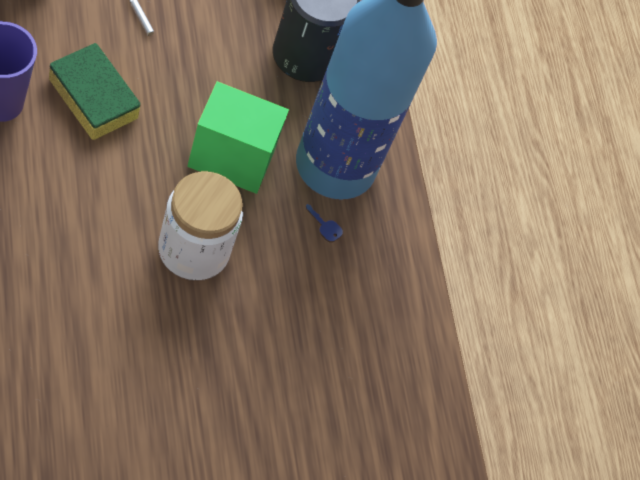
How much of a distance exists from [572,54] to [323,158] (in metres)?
1.29

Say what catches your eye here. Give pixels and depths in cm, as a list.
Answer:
- block [237, 136]: 143.5 cm
- jar [200, 225]: 135.9 cm

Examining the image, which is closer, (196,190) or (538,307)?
(196,190)

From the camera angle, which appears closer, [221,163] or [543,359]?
[221,163]

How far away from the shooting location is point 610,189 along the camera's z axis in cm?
252.3

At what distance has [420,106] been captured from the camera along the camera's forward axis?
8.274ft

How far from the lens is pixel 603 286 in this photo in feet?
7.96

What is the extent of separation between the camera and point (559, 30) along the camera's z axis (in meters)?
2.67

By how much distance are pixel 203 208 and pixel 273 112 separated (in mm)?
146

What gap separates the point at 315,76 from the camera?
5.156 ft

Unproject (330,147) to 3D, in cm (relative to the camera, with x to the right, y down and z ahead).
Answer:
(1.0, -9.2, 144.8)

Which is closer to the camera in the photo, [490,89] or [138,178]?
[138,178]

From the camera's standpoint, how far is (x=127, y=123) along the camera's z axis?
151.0 centimetres

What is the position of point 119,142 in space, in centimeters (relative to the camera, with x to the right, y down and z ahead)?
(-20.6, -10.0, 150.0)

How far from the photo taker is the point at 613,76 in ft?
8.67

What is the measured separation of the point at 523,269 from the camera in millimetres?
2411

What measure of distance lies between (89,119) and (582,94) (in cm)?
134.1

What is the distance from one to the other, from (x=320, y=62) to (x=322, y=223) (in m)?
0.18
